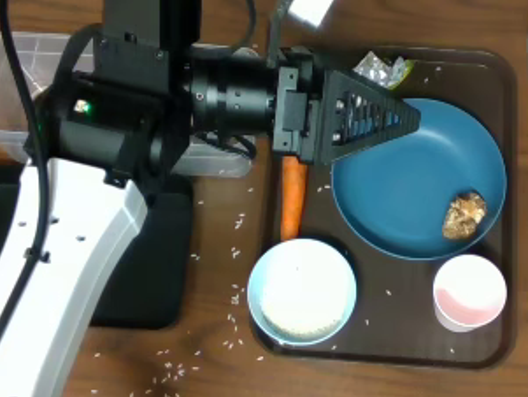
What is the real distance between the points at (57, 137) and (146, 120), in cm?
5.3
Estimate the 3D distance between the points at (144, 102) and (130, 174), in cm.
4.9
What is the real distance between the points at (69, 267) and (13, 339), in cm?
4.7
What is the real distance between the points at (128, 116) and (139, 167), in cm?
3.1
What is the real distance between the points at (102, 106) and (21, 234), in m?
0.089
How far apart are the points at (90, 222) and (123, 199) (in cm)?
2.3
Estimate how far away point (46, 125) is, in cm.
47.3
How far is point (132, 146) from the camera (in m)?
0.467
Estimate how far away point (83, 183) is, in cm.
45.8
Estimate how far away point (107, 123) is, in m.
0.473
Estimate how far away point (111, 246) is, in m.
0.472
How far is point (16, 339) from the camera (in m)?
0.423
